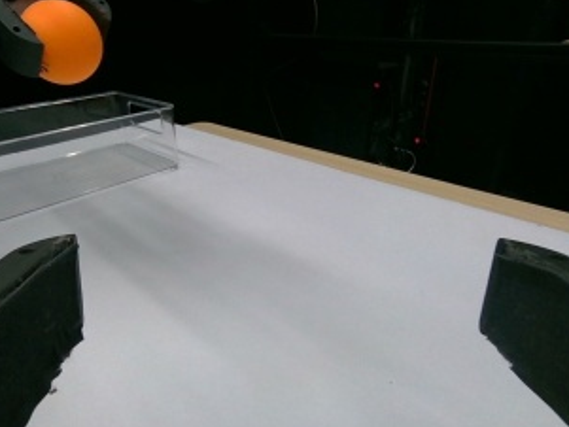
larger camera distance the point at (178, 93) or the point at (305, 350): The point at (178, 93).
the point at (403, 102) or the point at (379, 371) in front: The point at (379, 371).
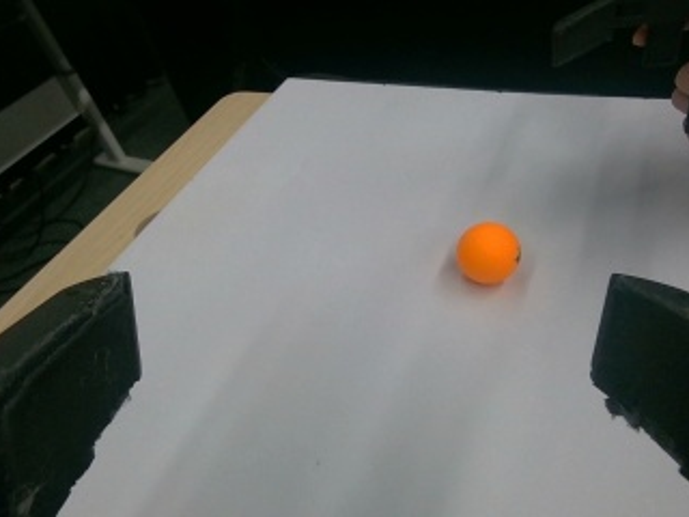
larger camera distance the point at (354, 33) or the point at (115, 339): The point at (354, 33).
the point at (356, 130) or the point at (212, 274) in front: The point at (212, 274).
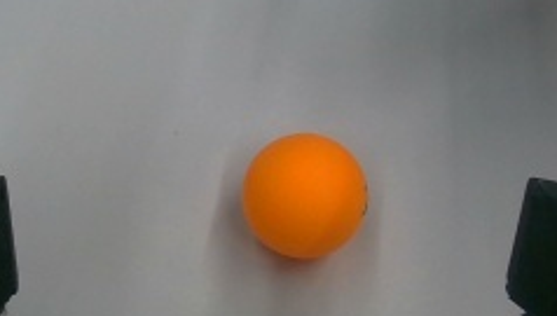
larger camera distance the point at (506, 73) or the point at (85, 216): The point at (506, 73).
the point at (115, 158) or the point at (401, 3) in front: The point at (115, 158).
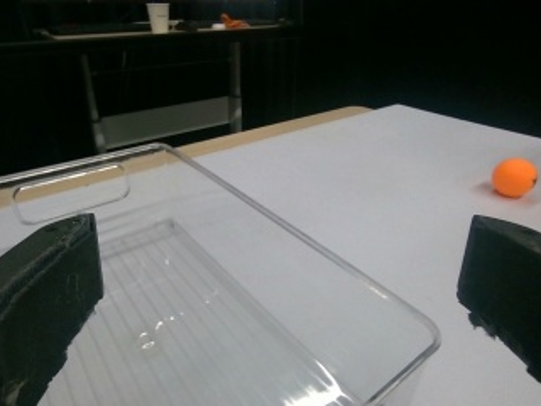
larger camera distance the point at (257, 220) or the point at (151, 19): The point at (151, 19).
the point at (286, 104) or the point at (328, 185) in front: The point at (328, 185).
